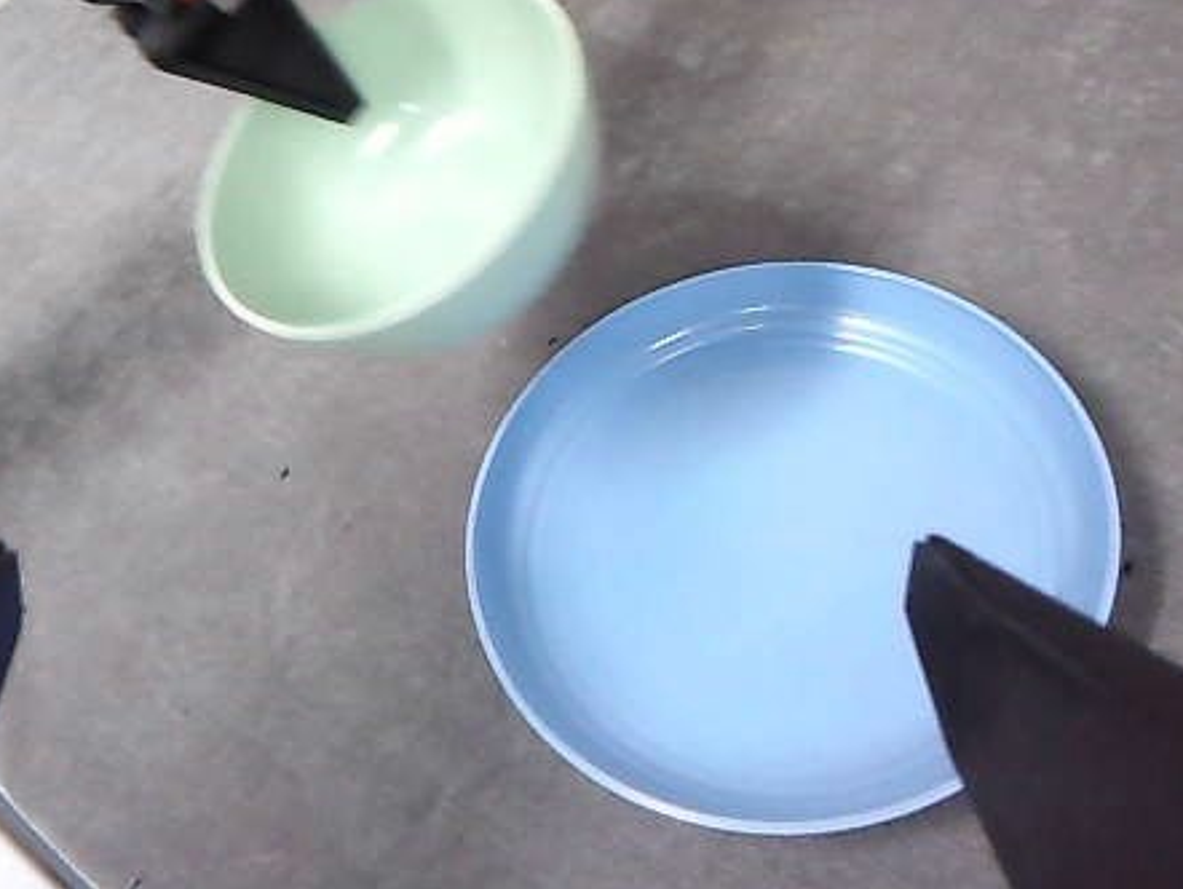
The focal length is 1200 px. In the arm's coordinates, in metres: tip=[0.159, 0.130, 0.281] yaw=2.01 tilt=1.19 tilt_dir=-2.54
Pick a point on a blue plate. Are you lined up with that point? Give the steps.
Blue plate: at (788, 547)
Where the gripper would land if lowered vertically: below the image
Error right in the image: about 0.014 m
Error up in the image: about 0.154 m
Image right, in the arm's axes = (cos(yaw), sin(yaw)) = (cos(2.01), sin(2.01)) = (-0.425, 0.905)
Image up, in the arm's axes = (-sin(yaw), cos(yaw)) = (-0.905, -0.425)
Move = error right * image right + error up * image up = 0.014 * (-0.425, 0.905) + 0.154 * (-0.905, -0.425) = (-0.145, -0.053) m
New position = tip + move = (0.159, 0.130) + (-0.145, -0.053) = (0.014, 0.077) m
Length of the move = sqrt((-0.145)^2 + (-0.053)^2) = 0.154 m
Lined up (within 0.02 m)? 0.154 >= 0.02, so no
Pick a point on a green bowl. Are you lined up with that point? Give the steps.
Green bowl: at (400, 175)
Where the gripper would land if lowered vertically: below the image
Error right in the image: about -0.092 m
Error up in the image: about 0.287 m
Image right, in the arm's axes = (cos(yaw), sin(yaw)) = (cos(2.01), sin(2.01)) = (-0.425, 0.905)
Image up, in the arm's axes = (-sin(yaw), cos(yaw)) = (-0.905, -0.425)
Move = error right * image right + error up * image up = -0.092 * (-0.425, 0.905) + 0.287 * (-0.905, -0.425) = (-0.221, -0.205) m
New position = tip + move = (0.159, 0.130) + (-0.221, -0.205) = (-0.062, -0.075) m
Length of the move = sqrt((-0.221)^2 + (-0.205)^2) = 0.301 m
Lined up (within 0.02 m)? 0.301 >= 0.02, so no
